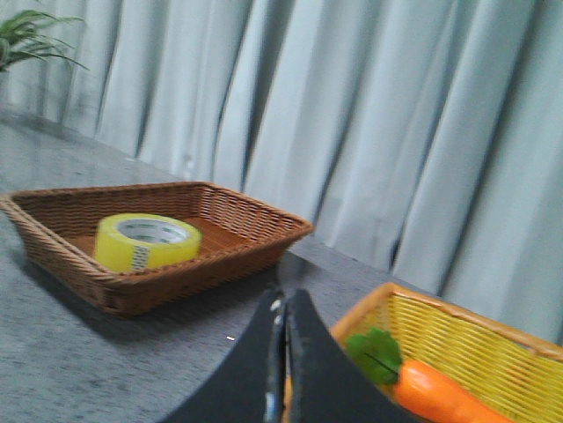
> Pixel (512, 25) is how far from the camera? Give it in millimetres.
Roughly 579 mm.
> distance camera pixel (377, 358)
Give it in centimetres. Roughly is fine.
Estimated at 38 cm.
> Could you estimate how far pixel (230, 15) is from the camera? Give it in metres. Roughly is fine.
The camera is 0.84 m from pixel (230, 15).
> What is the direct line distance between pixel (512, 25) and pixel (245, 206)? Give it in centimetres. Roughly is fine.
Somewhere around 45 cm.
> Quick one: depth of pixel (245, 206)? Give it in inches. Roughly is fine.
It's roughly 27 in from the lens.
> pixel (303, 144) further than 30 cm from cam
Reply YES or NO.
YES
